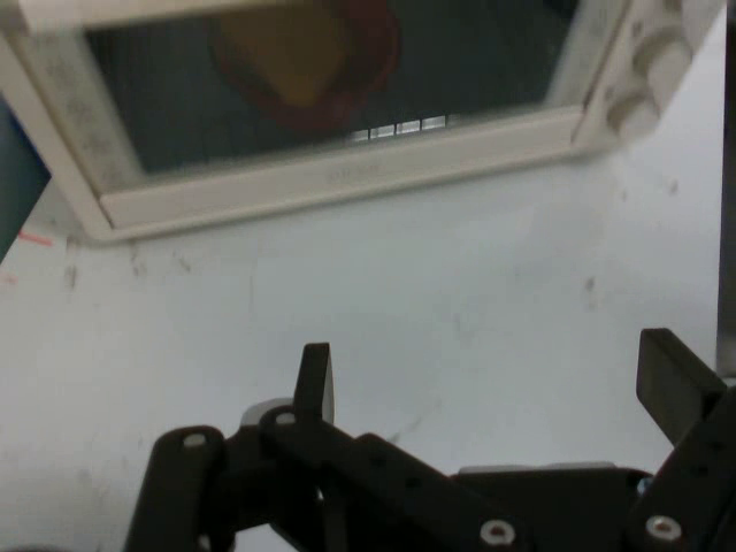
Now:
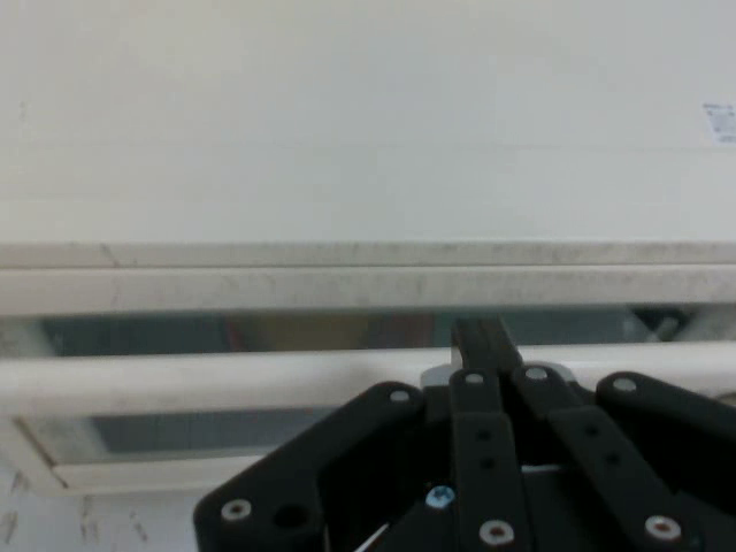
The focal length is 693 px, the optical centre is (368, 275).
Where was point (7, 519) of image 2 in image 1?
[70, 265]
